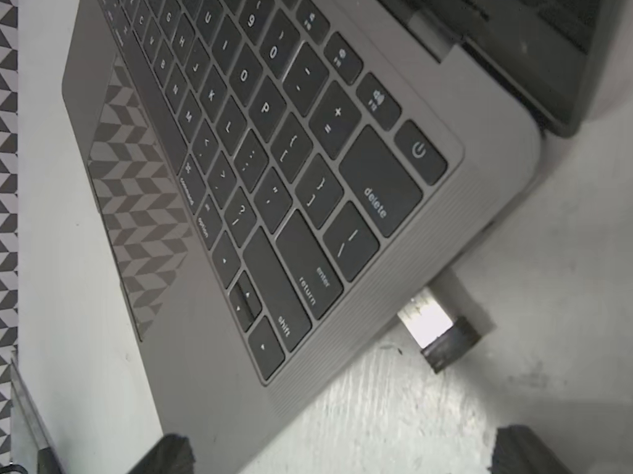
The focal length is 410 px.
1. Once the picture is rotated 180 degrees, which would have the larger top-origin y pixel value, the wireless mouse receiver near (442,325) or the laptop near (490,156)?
the laptop
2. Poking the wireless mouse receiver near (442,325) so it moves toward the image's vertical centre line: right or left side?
right
